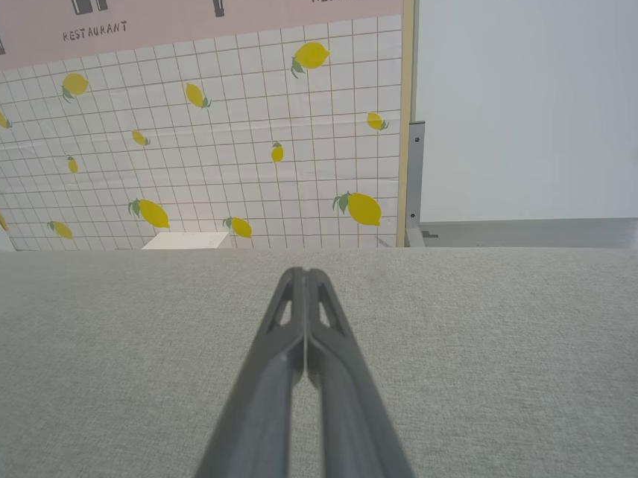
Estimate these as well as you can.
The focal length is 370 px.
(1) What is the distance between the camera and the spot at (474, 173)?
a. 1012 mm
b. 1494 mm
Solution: a.
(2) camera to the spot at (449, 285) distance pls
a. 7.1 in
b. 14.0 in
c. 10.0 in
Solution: b.
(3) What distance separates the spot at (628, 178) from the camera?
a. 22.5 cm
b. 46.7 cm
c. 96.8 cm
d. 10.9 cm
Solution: c.
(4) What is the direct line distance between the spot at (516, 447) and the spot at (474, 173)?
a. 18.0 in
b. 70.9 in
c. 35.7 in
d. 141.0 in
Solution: c.
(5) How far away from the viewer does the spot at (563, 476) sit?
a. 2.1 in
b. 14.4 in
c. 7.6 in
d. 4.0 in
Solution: c.
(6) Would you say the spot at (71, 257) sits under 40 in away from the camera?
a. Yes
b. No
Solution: a.
